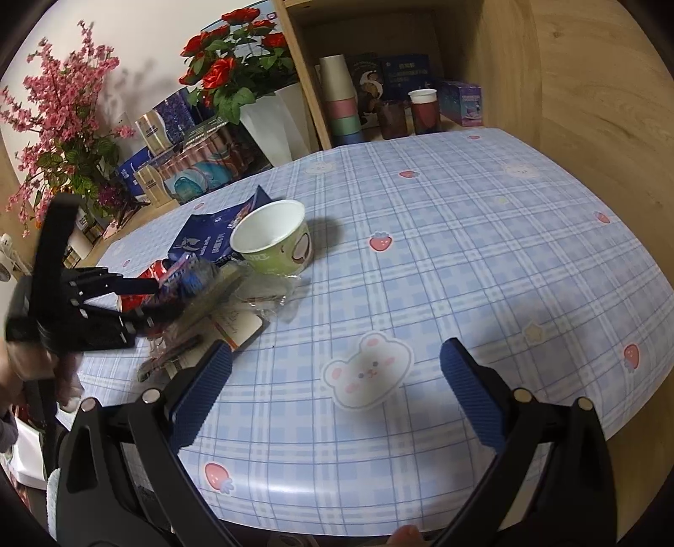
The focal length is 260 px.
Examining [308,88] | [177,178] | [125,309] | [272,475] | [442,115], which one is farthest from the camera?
[442,115]

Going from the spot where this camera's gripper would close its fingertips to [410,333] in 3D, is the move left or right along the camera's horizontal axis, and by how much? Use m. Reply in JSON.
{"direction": "right", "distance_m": 0.056}

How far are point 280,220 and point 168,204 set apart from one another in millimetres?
699

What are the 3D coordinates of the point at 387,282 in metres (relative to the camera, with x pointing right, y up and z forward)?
(0.046, -0.012, 0.237)

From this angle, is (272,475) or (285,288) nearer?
(272,475)

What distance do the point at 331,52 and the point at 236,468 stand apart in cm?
93.8

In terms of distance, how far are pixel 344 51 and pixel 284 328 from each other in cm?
81.3

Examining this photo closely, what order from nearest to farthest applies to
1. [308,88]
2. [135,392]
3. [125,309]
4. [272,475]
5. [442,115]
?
[272,475], [135,392], [125,309], [308,88], [442,115]

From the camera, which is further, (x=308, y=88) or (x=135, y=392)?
(x=308, y=88)

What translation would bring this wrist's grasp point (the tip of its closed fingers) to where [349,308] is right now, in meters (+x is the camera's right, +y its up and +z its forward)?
(0.009, 0.003, 0.099)

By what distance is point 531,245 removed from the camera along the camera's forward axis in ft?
0.710

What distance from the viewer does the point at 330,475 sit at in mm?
133

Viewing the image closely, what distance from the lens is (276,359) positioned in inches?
8.22

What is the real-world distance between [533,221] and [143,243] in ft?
2.447

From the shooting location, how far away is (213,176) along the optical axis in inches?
21.57

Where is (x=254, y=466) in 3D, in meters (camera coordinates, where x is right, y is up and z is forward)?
(-0.062, -0.147, 0.144)

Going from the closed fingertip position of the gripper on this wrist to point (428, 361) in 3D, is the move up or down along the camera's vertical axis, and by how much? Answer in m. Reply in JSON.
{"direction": "down", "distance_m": 0.031}

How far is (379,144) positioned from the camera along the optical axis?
0.488 metres

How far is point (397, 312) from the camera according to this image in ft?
0.699

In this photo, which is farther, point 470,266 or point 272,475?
point 470,266

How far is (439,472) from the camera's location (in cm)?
11.7

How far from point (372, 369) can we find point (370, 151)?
420mm

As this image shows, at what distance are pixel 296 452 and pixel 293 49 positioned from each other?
23.09 inches

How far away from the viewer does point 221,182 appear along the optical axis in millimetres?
562

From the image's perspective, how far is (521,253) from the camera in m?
0.214

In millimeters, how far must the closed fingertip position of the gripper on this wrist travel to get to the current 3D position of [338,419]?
76

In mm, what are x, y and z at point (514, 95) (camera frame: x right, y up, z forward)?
(400, 394, 380)
